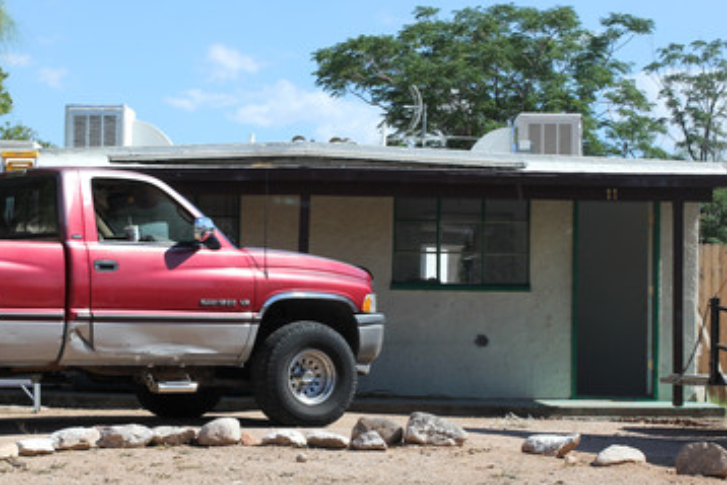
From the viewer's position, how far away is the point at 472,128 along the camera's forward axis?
43.1 m

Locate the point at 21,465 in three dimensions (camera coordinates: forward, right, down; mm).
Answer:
(9004, -2301, 1506)

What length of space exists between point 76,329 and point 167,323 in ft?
2.52

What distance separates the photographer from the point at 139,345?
35.7 ft

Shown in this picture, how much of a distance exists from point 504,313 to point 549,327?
588mm

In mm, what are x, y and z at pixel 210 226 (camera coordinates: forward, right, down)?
(11139, -1264, -134)

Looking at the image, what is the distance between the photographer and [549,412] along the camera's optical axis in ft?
52.3

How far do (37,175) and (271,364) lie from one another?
2463 millimetres

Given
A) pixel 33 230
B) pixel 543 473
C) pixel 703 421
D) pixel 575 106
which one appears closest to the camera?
pixel 543 473

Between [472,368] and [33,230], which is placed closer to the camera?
[33,230]

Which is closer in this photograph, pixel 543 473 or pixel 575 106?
pixel 543 473

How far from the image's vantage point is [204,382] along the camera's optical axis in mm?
11419

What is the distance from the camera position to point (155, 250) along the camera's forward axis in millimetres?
10981

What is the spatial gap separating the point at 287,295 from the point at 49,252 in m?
2.06

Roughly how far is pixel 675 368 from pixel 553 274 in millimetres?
2034

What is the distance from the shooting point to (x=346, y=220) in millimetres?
16985

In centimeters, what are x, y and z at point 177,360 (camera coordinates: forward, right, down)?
(1108, -153, 97)

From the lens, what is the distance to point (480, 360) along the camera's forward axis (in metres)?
16.9

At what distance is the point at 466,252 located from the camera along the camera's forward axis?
17.1m

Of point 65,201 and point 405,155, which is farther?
point 405,155

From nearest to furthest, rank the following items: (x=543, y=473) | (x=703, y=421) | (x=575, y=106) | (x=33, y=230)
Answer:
(x=543, y=473) → (x=33, y=230) → (x=703, y=421) → (x=575, y=106)

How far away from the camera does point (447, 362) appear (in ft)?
55.4

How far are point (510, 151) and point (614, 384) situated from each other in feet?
12.7
